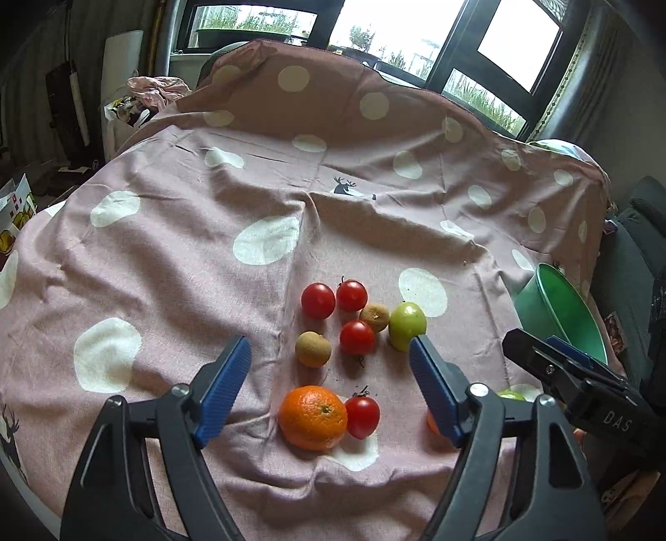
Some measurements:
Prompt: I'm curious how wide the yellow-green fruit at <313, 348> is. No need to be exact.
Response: 26 mm

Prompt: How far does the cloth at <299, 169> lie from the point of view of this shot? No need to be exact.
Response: 368 mm

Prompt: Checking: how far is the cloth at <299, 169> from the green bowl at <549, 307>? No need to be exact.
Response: 385 mm

